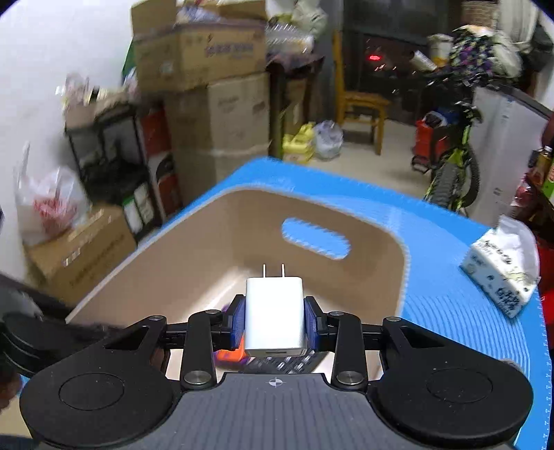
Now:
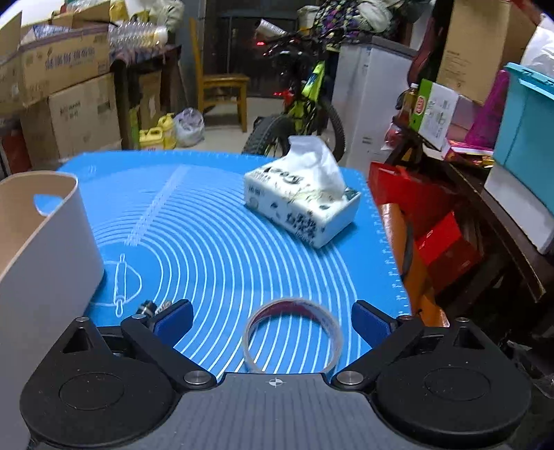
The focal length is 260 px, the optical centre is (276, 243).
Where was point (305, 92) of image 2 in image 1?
[463, 141]
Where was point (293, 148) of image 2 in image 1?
[501, 226]
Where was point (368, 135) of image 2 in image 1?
[500, 187]
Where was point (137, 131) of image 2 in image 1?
[280, 135]
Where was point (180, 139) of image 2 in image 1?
[319, 151]
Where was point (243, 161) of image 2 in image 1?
[443, 216]
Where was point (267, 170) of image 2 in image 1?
[486, 243]
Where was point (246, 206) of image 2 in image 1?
[460, 268]
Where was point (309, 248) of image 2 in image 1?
[505, 317]
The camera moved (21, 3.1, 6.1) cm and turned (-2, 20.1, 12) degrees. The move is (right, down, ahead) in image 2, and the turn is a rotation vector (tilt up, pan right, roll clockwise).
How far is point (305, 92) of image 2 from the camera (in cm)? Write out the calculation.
Same point in image 1: (463, 141)
Lens distortion: too large to triangulate
Depth ~ 83.2 cm
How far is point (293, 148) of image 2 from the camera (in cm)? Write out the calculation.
Same point in image 1: (501, 226)
Lens distortion: too large to triangulate
Depth ~ 35.8 cm
